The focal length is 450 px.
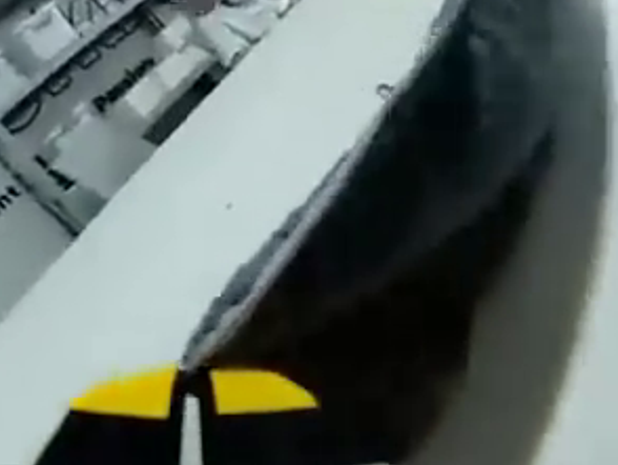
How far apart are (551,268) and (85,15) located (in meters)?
3.343

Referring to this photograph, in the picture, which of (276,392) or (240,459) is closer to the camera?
(240,459)

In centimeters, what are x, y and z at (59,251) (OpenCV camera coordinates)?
(-153.2, 15.8, 245.6)

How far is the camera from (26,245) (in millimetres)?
2298

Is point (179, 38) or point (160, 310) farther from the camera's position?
point (179, 38)

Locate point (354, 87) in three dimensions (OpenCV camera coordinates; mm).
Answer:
(67, -197, 592)

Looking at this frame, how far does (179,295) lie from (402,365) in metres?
0.310

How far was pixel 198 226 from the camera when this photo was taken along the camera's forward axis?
1.922 feet

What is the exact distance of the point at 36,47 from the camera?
174.0cm

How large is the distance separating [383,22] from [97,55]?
8.773 ft

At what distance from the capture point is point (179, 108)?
2.771 m

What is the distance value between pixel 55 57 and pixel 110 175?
92.4 cm

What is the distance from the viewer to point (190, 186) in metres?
0.727

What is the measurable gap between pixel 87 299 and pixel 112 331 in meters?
0.169

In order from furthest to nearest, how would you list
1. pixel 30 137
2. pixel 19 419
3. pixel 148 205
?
pixel 30 137 > pixel 148 205 > pixel 19 419

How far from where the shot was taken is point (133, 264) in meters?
0.631

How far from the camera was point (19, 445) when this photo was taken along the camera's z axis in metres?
0.417

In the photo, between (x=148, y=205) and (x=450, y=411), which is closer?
(x=450, y=411)

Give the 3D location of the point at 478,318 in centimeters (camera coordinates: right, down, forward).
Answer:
(9.7, 5.1, 23.7)

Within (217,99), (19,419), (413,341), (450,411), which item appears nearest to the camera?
(450,411)

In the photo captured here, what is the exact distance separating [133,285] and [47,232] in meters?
2.278

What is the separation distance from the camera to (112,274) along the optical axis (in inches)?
25.81

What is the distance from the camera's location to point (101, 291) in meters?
0.628
